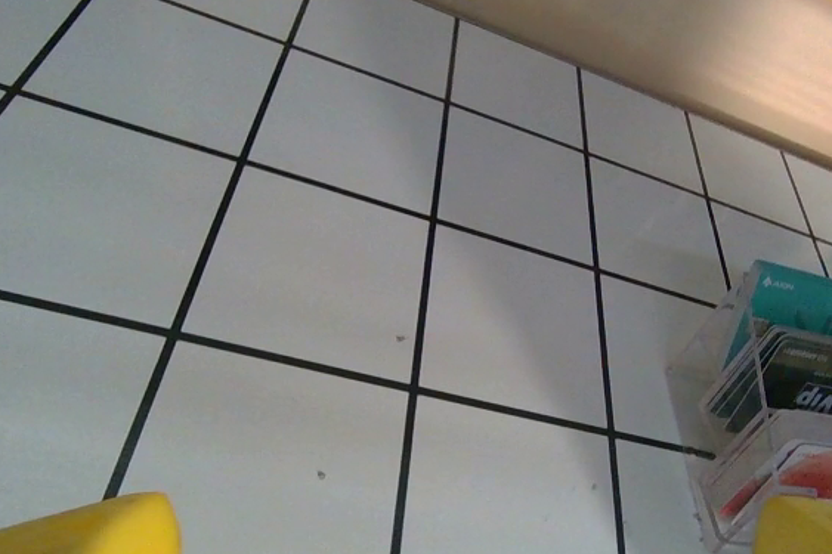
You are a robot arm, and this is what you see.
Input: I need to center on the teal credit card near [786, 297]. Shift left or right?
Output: right
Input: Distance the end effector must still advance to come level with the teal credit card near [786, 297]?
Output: around 7.3 inches
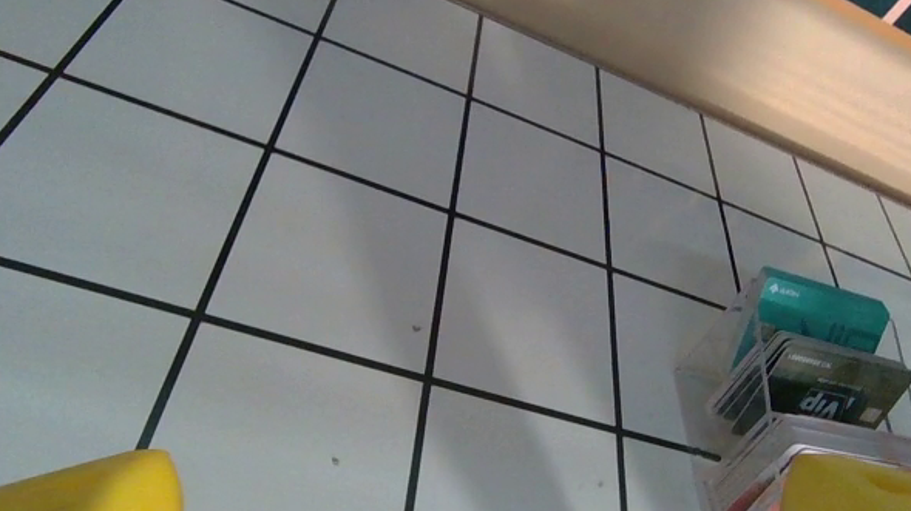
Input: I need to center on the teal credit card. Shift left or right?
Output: right
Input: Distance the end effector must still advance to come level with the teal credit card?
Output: around 7.5 inches
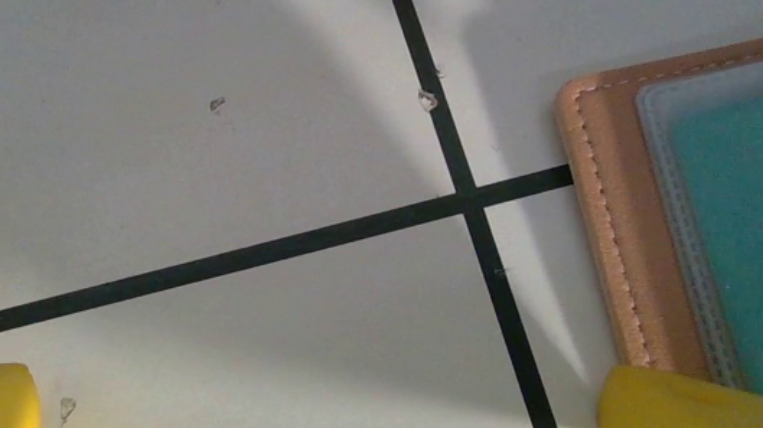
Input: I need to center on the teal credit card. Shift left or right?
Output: right
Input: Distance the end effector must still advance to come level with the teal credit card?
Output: around 0.9 inches
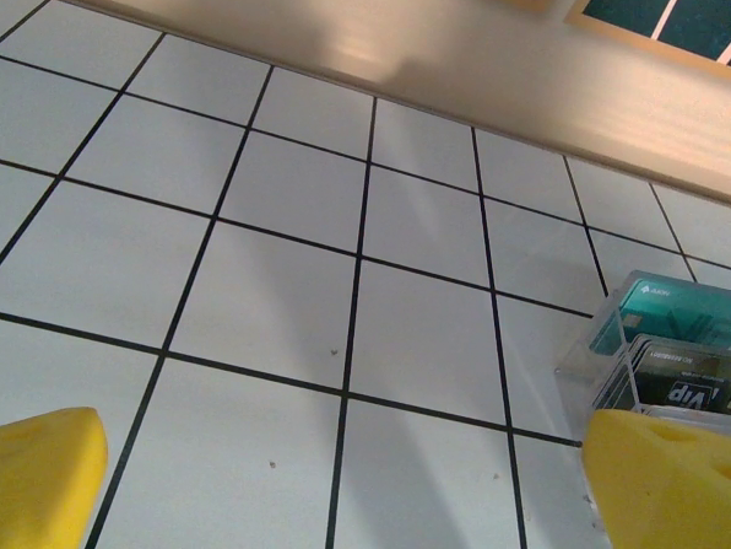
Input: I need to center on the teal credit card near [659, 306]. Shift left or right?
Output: right
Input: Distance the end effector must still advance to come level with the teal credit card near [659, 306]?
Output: around 6.6 inches
